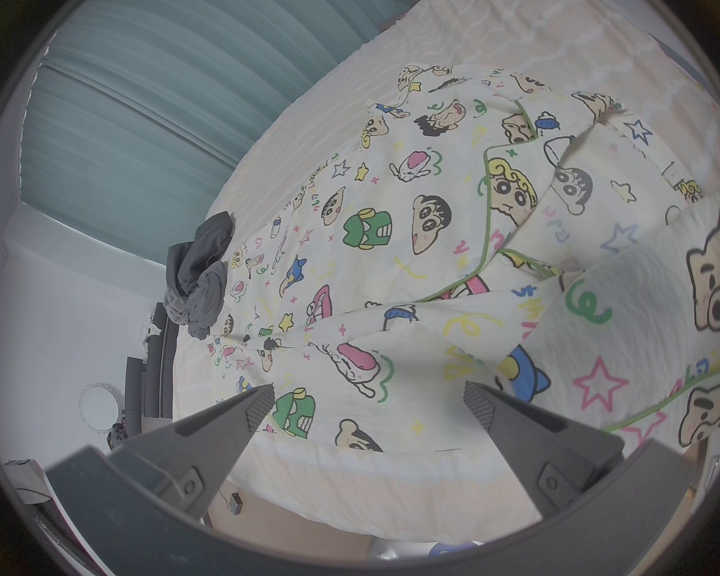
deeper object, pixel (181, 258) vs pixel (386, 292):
pixel (181, 258)
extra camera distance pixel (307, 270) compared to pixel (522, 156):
12.7 cm
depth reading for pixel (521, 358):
8.2 cm
